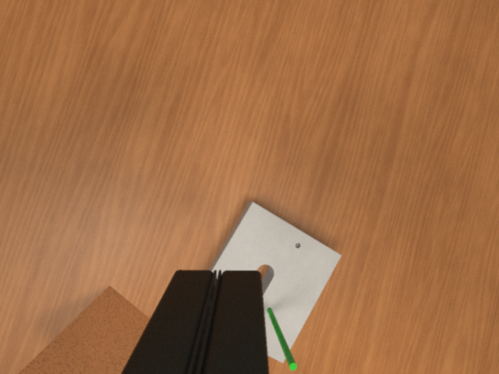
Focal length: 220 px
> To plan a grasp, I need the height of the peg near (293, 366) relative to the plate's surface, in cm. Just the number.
5.7
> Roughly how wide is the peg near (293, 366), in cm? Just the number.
0.4
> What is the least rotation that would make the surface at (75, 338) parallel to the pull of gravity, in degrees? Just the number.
37
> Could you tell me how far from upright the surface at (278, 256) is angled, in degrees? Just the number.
90
